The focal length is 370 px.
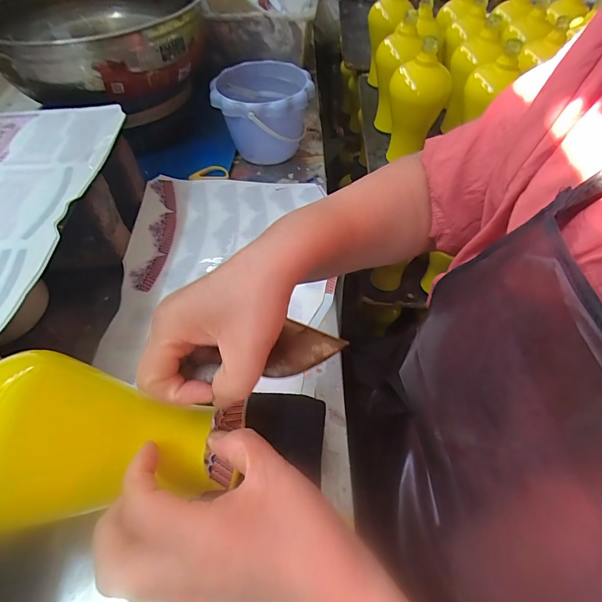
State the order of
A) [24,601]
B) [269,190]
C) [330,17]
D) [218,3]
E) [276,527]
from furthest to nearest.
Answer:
[330,17]
[218,3]
[269,190]
[24,601]
[276,527]

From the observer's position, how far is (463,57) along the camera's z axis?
0.70 meters

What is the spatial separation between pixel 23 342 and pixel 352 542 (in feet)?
1.35

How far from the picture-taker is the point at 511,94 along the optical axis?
260 millimetres

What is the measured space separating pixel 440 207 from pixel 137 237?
1.282ft

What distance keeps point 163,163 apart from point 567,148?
1.938 feet

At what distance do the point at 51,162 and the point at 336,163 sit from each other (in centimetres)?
100.0

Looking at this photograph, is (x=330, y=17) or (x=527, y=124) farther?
(x=330, y=17)

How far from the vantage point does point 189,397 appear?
8.91 inches

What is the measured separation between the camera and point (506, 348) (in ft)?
0.65

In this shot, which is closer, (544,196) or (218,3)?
(544,196)

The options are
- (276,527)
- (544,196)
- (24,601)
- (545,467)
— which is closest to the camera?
(545,467)

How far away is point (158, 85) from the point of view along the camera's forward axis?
0.53m

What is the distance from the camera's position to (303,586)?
7.46 inches

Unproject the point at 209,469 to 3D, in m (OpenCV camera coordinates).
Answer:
(-0.060, 0.110, 0.241)

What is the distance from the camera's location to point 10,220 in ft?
1.17

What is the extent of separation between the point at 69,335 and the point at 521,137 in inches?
18.61

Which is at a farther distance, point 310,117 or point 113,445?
point 310,117

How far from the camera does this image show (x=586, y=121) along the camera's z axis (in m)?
0.20

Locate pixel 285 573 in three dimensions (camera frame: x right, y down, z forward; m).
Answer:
(-0.008, 0.139, 0.189)

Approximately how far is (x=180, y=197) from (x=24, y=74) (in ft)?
0.77

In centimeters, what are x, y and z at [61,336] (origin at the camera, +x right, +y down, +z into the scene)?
(-27.7, 4.1, 43.0)

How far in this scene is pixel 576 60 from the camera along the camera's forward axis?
198 millimetres
